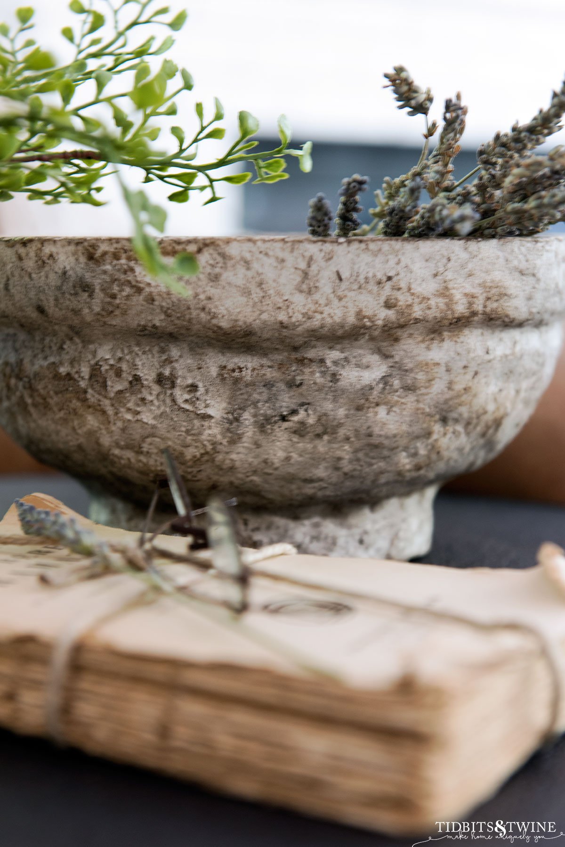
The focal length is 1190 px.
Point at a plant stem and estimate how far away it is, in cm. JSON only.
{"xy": [61, 156], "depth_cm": 41.3}
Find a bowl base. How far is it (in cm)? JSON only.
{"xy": [316, 526], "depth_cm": 48.6}
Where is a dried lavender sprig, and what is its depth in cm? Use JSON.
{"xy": [447, 148], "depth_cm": 45.3}
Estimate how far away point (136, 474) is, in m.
0.46
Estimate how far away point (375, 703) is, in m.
0.31
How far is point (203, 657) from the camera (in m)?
0.32
